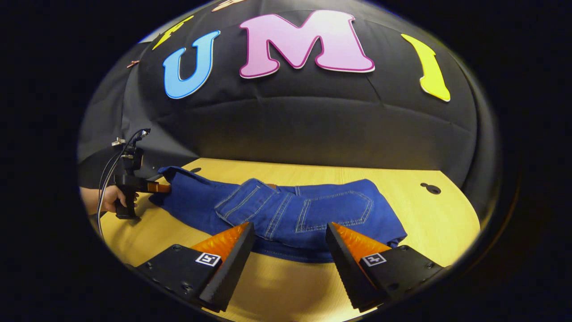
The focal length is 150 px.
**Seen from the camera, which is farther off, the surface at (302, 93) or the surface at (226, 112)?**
surface at (226, 112)

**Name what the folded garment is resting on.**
On the table

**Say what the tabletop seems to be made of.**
The tabletop seems to be made of light-coloured wood or a wood-look material.

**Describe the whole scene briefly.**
A folded pair of blue jeans lies on a light tabletop, with black and orange gripper jaws reaching in from the near edge. A hand at the left holds another black device near the jeans. Behind the table, large colourful letters are fixed to a dark cloth backdrop.

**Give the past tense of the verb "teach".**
The past tense of "teach" is "taught".

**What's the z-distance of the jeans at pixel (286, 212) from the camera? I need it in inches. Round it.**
9

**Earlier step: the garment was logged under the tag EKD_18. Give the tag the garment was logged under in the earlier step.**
The garment was logged under the tag EKD_18.

